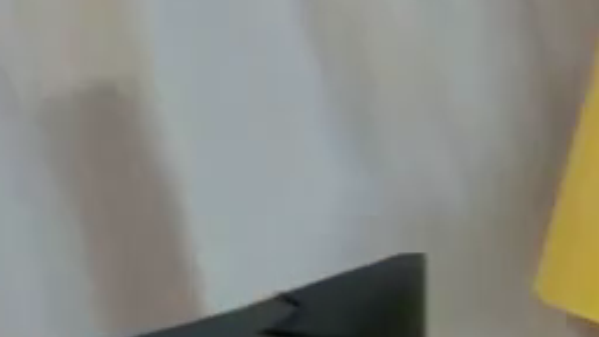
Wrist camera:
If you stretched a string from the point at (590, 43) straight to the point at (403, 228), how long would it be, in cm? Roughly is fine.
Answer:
Close to 7 cm.
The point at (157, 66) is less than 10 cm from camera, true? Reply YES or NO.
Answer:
NO
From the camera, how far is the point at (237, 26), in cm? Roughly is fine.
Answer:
Roughly 21 cm from the viewpoint.
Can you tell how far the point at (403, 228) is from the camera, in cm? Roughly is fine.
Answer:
About 19 cm from the camera.
